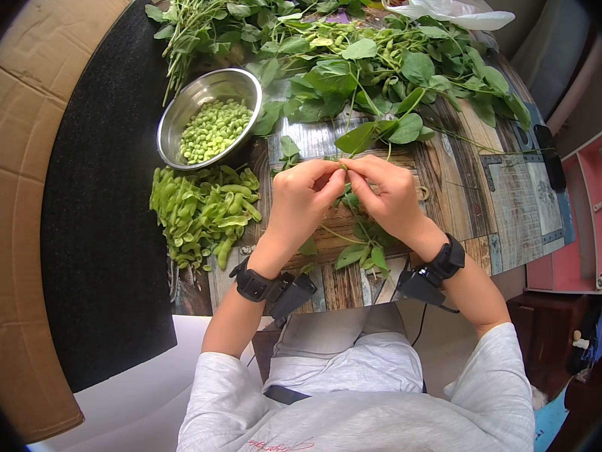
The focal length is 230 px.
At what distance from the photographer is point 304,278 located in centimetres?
27.8

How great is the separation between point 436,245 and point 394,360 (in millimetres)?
258

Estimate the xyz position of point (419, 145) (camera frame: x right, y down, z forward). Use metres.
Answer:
(0.191, -0.129, 0.321)

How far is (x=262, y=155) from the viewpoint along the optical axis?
357 millimetres

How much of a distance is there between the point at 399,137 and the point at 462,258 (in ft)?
0.612

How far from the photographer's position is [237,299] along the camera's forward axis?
270 mm

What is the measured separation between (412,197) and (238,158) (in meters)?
0.267

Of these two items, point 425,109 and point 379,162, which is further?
point 425,109

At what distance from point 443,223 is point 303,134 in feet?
0.854

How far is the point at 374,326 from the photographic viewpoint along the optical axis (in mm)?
424

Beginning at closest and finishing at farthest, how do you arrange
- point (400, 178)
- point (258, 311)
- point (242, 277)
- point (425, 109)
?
1. point (400, 178)
2. point (242, 277)
3. point (258, 311)
4. point (425, 109)

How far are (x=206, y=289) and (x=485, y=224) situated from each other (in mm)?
464

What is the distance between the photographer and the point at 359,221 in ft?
1.022

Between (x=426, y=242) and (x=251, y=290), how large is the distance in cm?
21.1

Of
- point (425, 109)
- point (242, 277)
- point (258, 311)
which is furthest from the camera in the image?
point (425, 109)

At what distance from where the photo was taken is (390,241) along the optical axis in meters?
0.302

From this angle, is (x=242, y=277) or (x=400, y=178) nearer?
(x=400, y=178)

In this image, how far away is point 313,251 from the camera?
31.0 centimetres

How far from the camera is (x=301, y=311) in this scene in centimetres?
31.5

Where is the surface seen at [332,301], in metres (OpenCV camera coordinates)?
(0.043, 0.105, 0.310)

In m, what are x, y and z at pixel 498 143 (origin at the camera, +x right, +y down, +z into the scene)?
(0.373, -0.155, 0.298)

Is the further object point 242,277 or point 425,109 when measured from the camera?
point 425,109

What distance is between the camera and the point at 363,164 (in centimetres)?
23.9
